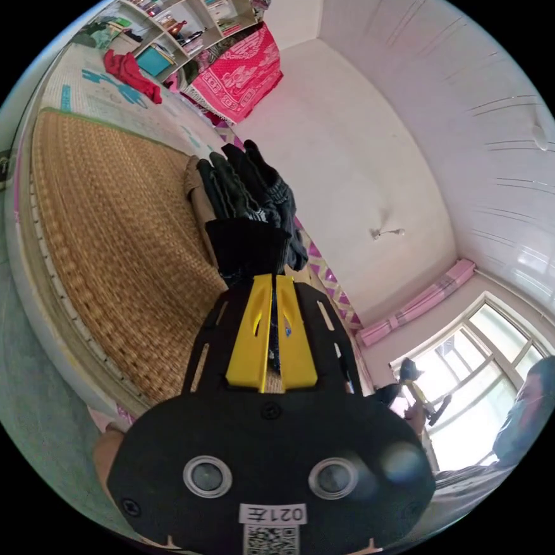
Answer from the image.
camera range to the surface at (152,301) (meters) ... 0.2
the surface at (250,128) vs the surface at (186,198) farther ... surface at (250,128)
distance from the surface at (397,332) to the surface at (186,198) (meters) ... 3.2
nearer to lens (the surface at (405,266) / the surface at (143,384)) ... surface at (143,384)
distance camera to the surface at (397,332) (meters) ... 2.4
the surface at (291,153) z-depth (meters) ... 2.1
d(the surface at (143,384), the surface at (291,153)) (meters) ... 2.8
